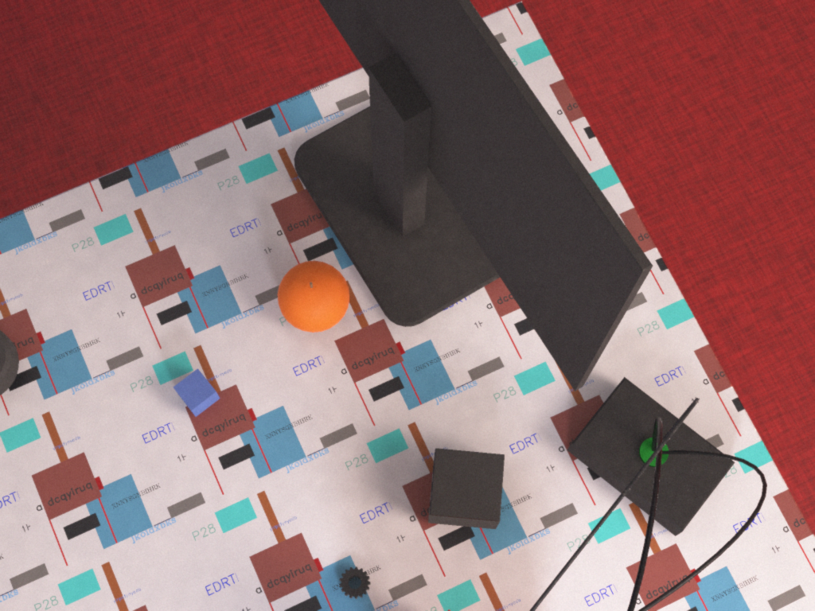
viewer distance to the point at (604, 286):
3.0 ft
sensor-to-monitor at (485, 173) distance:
3.4 ft
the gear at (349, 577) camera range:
4.0 ft
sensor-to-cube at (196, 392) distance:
4.1 ft
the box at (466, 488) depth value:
3.9 ft
